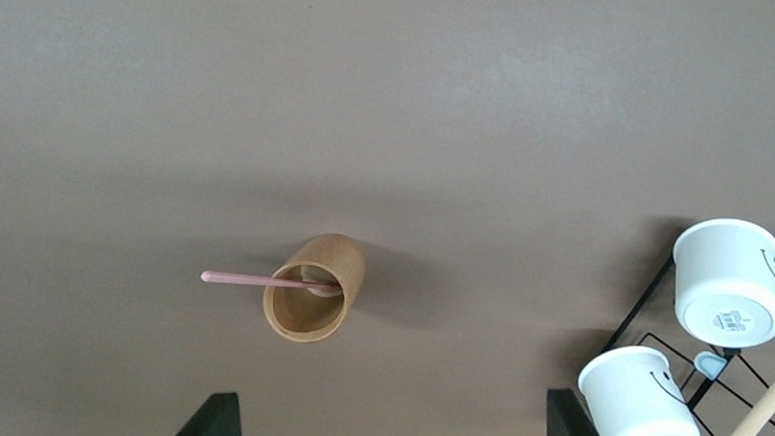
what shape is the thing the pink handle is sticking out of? roughly cylindrical
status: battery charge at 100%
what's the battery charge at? 100%
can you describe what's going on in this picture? a tan cup lies on its side on a plain greyish surface, with a pink-handled utensil poking out of its mouth. over on the right, two white cups hang on a black wire rack, with smiley-style lines drawn on them. two dark gripper fingers show at the bottom edge.
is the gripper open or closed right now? open
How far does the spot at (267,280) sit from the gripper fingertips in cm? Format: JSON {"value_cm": 34.4}
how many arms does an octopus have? eight
